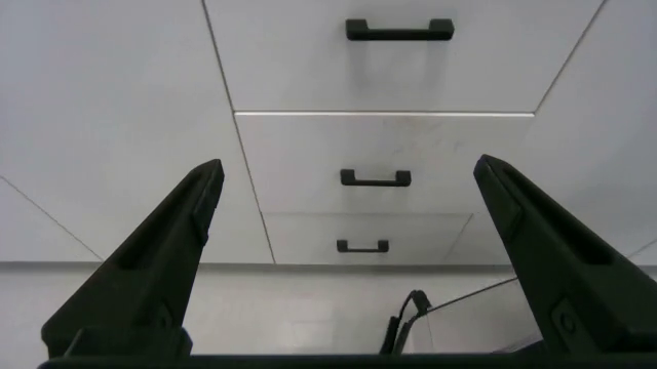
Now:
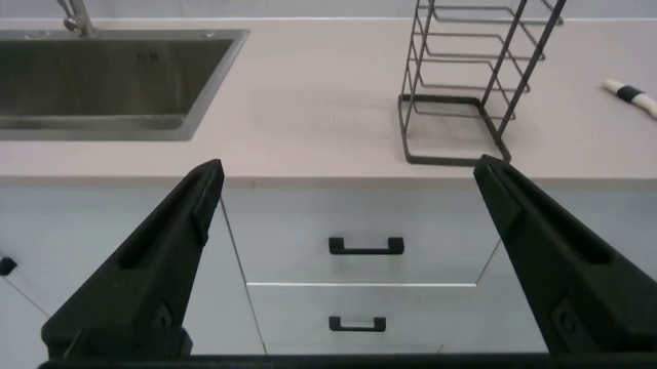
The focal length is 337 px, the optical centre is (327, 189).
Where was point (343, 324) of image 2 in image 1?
[357, 180]
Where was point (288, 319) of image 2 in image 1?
[291, 173]
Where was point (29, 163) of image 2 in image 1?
out of view
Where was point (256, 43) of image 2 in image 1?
out of view
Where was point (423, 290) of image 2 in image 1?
[462, 118]
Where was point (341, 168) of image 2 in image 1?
out of view
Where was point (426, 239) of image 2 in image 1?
[480, 13]
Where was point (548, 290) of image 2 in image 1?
on the gripper
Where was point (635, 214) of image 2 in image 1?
out of view
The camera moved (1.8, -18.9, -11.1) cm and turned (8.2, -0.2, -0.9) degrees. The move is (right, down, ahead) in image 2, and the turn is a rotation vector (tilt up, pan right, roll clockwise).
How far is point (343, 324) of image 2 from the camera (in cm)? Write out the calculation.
Match in image 1: (357, 180)
Lens distortion: small
With the camera's turn undone = (357, 180) rotated by (-8.2, 0.2, 0.9) degrees = (358, 229)
Parallax in y = 229 - 324 = -95 px
Pixels from centre = 229 - 189 = 40 px
Depth = (focal length * move down - pixels from centre * move ahead) / parallax = (337 * (-18.9) - 40 * (-11.1)) / (-95) = (-6369.3 - (-444)) / (-95) = -5925.3 / (-95) = 62.4 cm
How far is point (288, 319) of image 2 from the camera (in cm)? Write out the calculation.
Match in image 1: (291, 173)
Lens distortion: small
With the camera's turn undone = (291, 173) rotated by (-8.2, 0.2, 0.9) degrees = (292, 221)
Parallax in y = 221 - 319 = -98 px
Pixels from centre = 221 - 189 = 32 px
Depth = (focal length * move down - pixels from centre * move ahead) / parallax = (337 * (-18.9) - 32 * (-11.1)) / (-98) = (-6369.3 - (-355.2)) / (-98) = -6014.1 / (-98) = 61.4 cm
